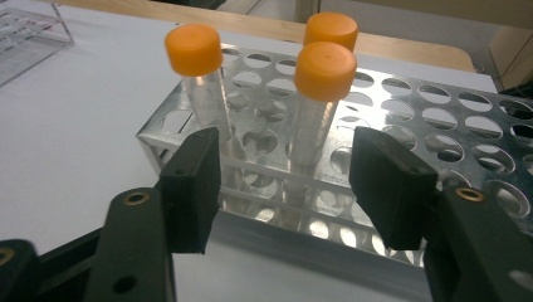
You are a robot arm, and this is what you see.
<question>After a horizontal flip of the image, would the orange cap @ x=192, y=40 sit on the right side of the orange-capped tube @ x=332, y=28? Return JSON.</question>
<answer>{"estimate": "yes"}</answer>
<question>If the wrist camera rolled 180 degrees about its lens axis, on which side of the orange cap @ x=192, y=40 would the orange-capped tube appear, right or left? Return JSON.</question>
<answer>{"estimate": "left"}</answer>
